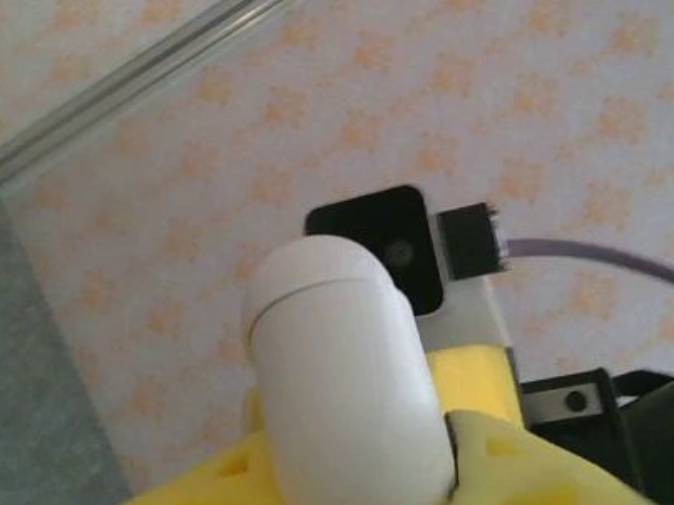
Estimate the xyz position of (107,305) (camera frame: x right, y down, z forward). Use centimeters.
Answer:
(-27.3, 6.2, 79.7)

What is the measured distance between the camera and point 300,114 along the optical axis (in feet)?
2.488

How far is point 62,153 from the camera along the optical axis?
0.814 meters

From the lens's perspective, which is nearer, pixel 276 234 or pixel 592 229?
pixel 592 229

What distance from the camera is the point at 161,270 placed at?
0.786 metres

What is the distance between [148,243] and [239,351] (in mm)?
172

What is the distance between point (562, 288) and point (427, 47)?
11.99 inches

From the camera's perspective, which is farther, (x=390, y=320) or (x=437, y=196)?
(x=437, y=196)

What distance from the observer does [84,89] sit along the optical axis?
0.781m

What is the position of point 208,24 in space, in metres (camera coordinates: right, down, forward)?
(-0.151, -0.267, 0.760)

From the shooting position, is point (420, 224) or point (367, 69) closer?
point (420, 224)

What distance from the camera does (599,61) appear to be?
0.688m

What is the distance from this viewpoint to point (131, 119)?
804 mm

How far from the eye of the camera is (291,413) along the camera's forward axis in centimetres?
7.4

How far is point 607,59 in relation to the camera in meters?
0.686

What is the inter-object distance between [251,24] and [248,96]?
0.279 feet

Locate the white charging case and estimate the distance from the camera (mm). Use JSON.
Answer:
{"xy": [342, 383], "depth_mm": 73}
